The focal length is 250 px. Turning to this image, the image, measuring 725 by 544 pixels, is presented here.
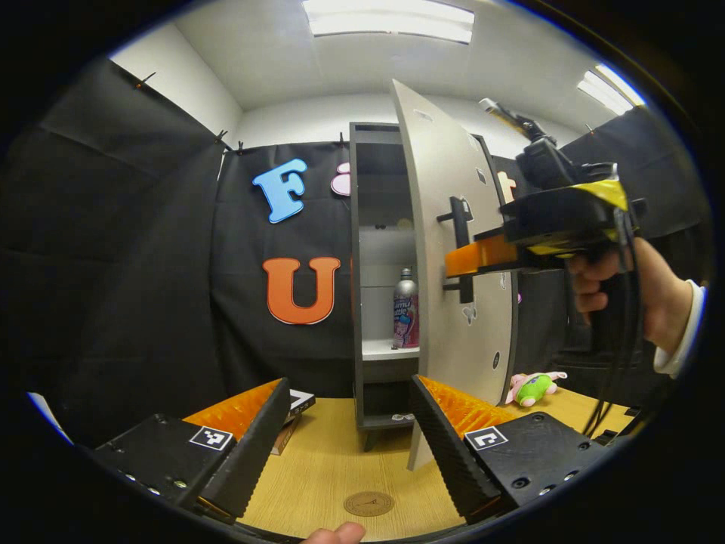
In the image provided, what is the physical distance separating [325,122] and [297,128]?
0.20 metres

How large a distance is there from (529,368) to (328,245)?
3.976 ft

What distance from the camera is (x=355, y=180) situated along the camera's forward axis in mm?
492

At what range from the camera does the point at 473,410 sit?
92 millimetres

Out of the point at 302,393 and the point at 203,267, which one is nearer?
the point at 302,393

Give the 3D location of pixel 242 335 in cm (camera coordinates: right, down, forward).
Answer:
(-48.4, 29.4, 86.3)

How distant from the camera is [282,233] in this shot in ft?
3.12

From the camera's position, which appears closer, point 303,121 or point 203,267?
point 203,267

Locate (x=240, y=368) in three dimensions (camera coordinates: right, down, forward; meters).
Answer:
(-0.518, 0.466, 0.860)

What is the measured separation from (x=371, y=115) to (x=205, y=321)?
1.78m

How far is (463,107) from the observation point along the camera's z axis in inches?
54.93

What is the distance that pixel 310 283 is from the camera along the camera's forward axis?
0.91 meters

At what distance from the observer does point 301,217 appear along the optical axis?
97.2 centimetres

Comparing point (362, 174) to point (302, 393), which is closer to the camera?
point (302, 393)

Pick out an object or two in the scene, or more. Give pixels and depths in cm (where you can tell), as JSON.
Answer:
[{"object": "small box", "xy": [294, 411]}, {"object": "silver bottle", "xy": [405, 310], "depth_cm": 51.0}, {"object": "tall grey cabinet", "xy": [374, 189], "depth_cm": 78.2}, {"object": "round brown coaster", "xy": [368, 502]}]

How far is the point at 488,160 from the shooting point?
20.04 inches

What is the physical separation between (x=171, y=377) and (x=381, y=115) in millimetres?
2091

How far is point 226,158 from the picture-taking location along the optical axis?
0.96m
